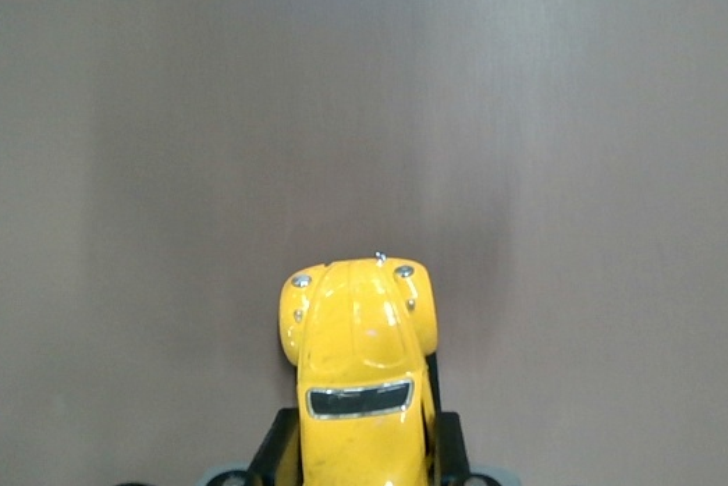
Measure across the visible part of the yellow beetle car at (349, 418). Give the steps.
Physical size ≈ 3.7 cm
Edge pixels: (301, 422), (434, 411)
Apparent size = √((434 - 301)² + (422 - 411)²) = 133 px
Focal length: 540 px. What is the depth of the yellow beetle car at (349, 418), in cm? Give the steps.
Depth = focal length · physical size / apparent size = 540 · 3.7 / 133 = 15.0 cm
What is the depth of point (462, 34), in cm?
17.9
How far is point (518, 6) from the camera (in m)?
0.18
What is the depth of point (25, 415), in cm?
17.5
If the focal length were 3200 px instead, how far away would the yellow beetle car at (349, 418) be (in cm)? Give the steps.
Depth = focal length · physical size / apparent size = 3200 · 3.7 / 133 = 89.0 cm
